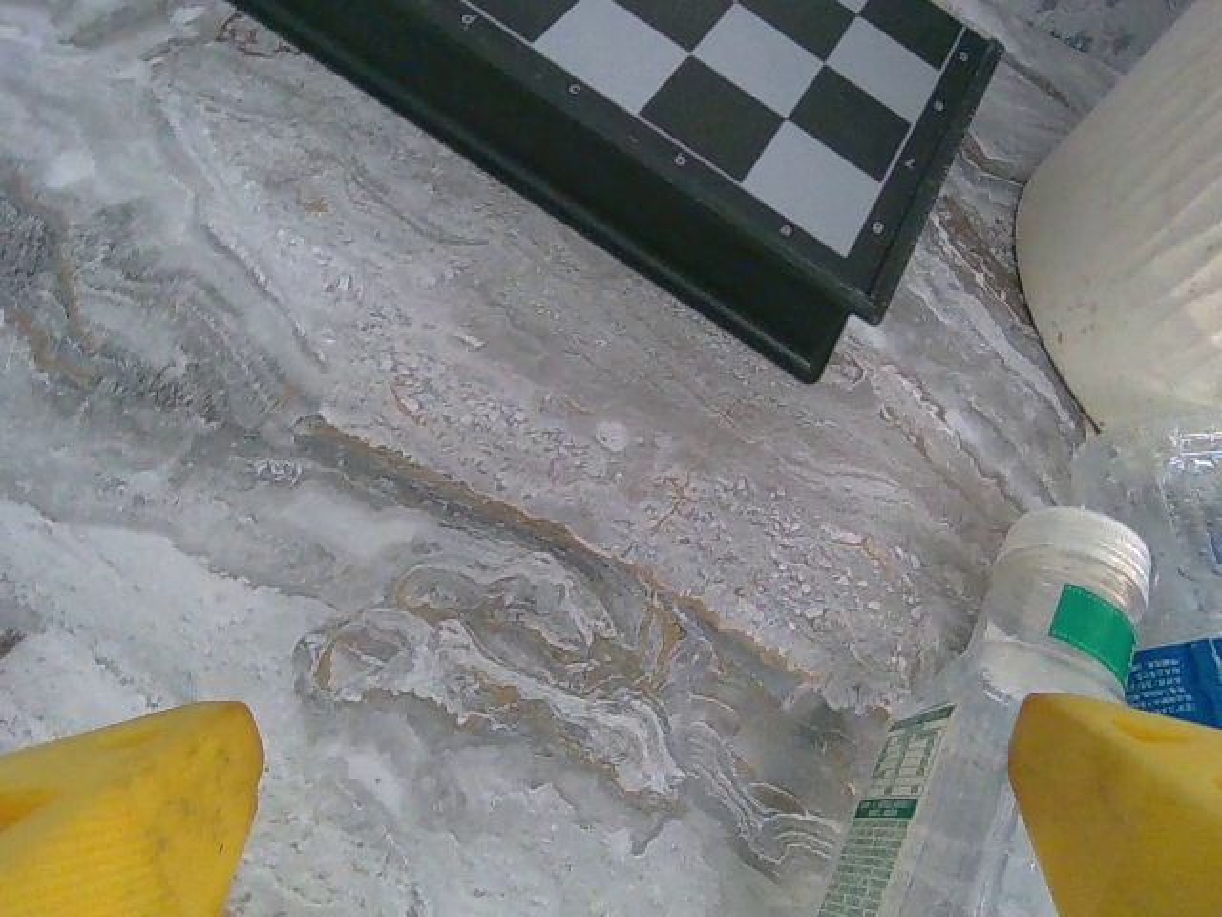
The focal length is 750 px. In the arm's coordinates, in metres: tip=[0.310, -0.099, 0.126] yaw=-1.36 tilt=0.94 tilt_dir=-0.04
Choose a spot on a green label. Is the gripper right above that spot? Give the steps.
Green label: pixel (1089, 621)
Going straight down, the gripper lands at: (489, 782)
Gap right in the image ~ 0.149 m
Gap up in the image ~ 0.039 m
Image right, in the arm's axes = (cos(yaw), sin(yaw)) = (cos(-1.36), sin(-1.36)) = (0.209, -0.978)
Image up, in the arm's axes = (-sin(yaw), cos(yaw)) = (0.978, 0.209)
Move = gap right * image right + gap up * image up = 0.149 * (0.209, -0.978) + 0.039 * (0.978, 0.209) = (0.069, -0.138) m
New position = tip + move = (0.310, -0.099) + (0.069, -0.138) = (0.379, -0.237) m
Length of the move = sqrt(0.069**2 + (-0.138)**2) = 0.154 m
Lined up (within 0.02 m)? 0.154 >= 0.02, so no
